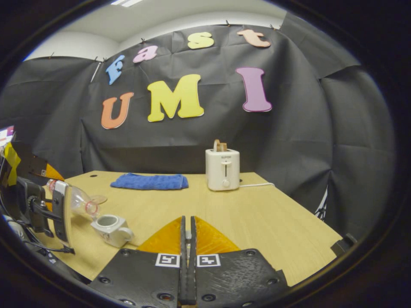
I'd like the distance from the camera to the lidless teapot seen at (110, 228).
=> ~5.7 inches
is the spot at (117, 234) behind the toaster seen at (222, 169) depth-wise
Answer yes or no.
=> No
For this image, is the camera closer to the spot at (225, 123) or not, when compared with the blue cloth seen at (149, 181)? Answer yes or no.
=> No
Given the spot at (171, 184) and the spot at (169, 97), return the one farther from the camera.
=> The spot at (169, 97)
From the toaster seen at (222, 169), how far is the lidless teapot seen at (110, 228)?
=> ~15.7 inches
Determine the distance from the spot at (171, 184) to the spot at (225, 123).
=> ~16.5 inches
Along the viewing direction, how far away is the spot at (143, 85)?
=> ~29.6 inches
